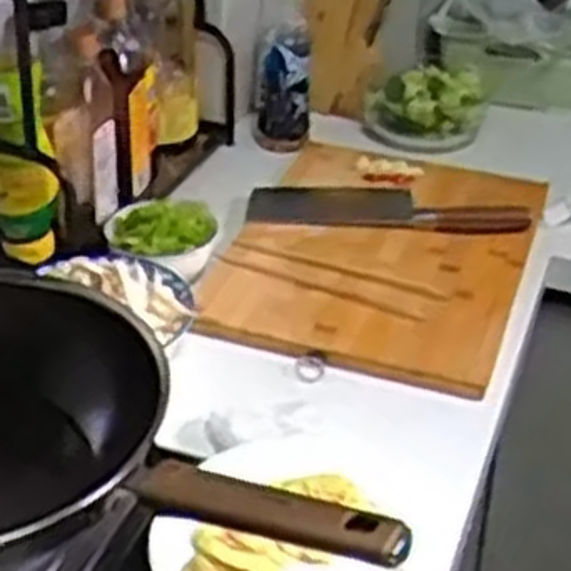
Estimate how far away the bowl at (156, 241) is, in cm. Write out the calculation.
Edges: (104, 235), (218, 235)
Actual span ~ 11.5 cm
Apparent span = 218 - 104 = 114 px
Focal length ~ 1160 px
Depth = focal length * actual span / apparent span = 1160 * 11.5 / 114 = 117.0 cm
